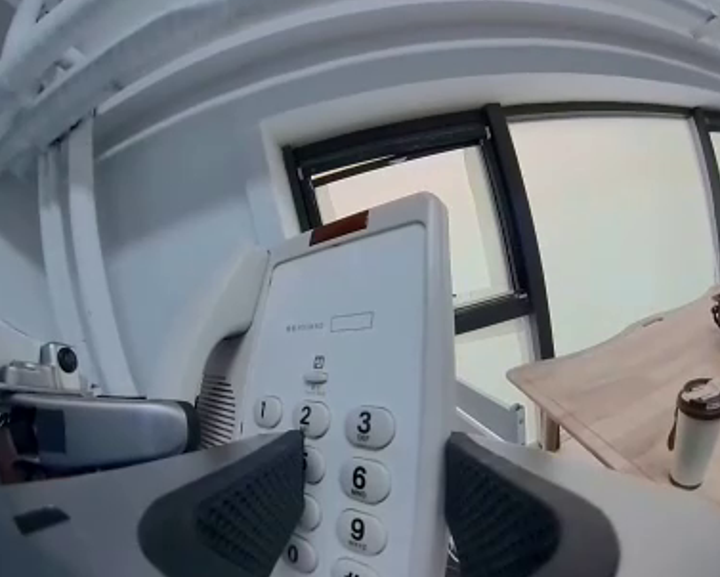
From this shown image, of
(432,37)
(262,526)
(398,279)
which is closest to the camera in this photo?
(262,526)

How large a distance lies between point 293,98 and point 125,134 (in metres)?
0.70

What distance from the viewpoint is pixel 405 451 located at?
80 mm

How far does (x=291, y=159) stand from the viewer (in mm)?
1152

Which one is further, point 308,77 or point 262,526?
point 308,77

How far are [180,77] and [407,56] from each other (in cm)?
80.6

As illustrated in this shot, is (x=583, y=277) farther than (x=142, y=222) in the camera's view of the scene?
Yes

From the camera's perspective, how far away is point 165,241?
36.83 inches

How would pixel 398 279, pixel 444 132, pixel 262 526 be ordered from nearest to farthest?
pixel 262 526 < pixel 398 279 < pixel 444 132

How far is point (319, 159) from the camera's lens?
1.16 metres

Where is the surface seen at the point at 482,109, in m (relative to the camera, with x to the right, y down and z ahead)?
(0.535, -0.802, 1.110)

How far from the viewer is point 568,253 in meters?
1.18

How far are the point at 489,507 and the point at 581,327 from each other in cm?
154.5

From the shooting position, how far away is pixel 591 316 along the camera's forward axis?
118.2cm

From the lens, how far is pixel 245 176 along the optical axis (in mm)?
909

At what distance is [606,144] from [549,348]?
1149mm

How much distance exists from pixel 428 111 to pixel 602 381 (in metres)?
1.19

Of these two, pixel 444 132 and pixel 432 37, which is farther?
pixel 444 132

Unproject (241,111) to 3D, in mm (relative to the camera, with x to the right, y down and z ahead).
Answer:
(-420, -621, 896)

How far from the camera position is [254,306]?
0.447 feet

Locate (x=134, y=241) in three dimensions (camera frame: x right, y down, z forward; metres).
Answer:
(-0.853, -0.181, 0.941)

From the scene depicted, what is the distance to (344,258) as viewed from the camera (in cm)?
11.9

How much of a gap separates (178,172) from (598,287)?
75.02 inches
